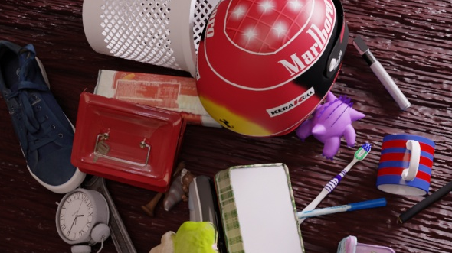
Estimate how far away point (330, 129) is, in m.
1.063
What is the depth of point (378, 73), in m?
1.101
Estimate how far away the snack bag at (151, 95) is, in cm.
116.8
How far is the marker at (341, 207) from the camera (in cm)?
107.6
